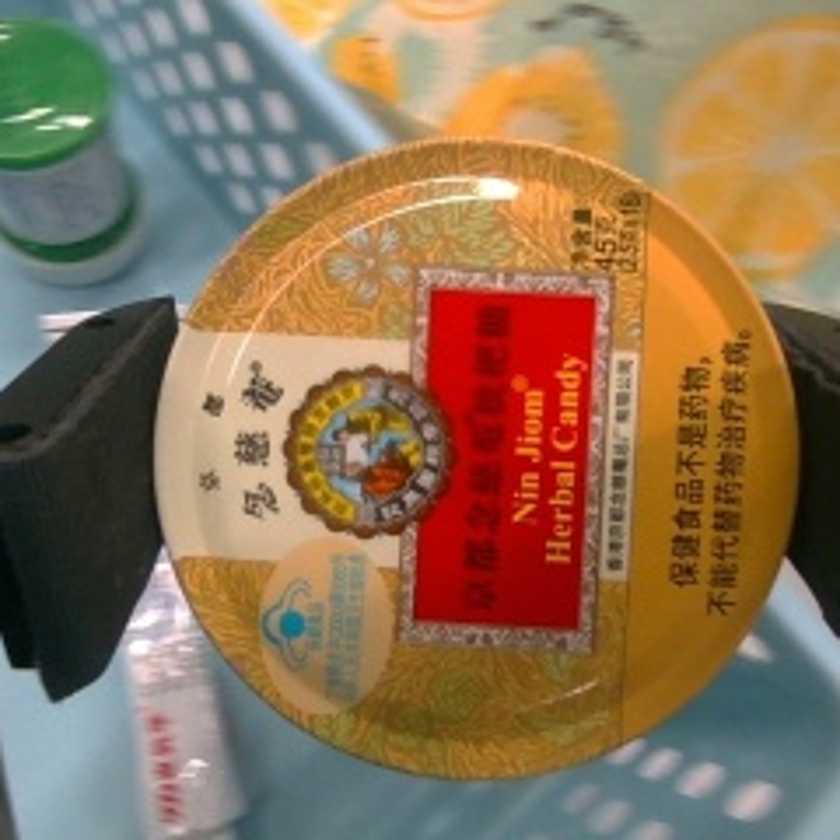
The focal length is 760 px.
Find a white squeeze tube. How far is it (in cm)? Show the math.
Location: (190, 796)
Endpoints: (132, 701), (219, 692)
Size in pixels = √((219 − 132)² + (701 − 692)²) = 87 px
Actual size ≈ 1.8 cm
Depth = focal length × actual size ÷ size in pixels = 760 × 1.8 ÷ 87 = 15.7 cm
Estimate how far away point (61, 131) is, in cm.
15.9
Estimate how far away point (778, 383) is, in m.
0.07
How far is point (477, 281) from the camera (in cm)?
7.3
